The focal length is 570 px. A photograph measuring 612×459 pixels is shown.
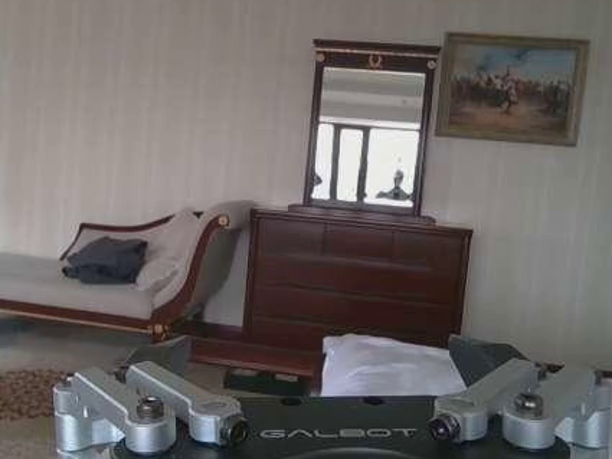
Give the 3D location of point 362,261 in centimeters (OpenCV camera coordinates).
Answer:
(29.4, 16.6, 301.6)

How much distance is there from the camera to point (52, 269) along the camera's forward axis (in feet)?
10.78

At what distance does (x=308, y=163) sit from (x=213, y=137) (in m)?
0.63

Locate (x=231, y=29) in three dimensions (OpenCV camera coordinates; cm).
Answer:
(-46.3, -123.6, 345.7)

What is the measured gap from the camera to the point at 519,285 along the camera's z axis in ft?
11.22

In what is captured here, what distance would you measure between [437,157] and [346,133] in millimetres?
561

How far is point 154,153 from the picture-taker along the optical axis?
357.1cm

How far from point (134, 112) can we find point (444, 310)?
7.306 ft

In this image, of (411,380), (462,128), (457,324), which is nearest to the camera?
(411,380)

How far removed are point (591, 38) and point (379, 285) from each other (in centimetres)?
189.2

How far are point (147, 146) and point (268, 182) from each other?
0.81 metres

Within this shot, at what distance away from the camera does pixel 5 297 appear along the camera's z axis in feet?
9.69

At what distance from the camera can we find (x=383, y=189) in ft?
11.20

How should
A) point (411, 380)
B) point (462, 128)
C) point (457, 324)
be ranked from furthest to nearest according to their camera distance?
point (462, 128) → point (457, 324) → point (411, 380)

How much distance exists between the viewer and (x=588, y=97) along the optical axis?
3290mm

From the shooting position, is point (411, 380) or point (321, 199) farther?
point (321, 199)

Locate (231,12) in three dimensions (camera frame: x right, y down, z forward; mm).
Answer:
(-463, -1341, 3449)

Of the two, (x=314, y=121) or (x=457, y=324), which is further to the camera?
(x=314, y=121)

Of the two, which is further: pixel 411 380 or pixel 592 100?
pixel 592 100

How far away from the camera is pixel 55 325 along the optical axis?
346.6 cm

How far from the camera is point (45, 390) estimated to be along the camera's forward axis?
249.9 cm

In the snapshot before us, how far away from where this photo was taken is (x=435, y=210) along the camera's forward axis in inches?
135.06

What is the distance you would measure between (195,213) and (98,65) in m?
1.15
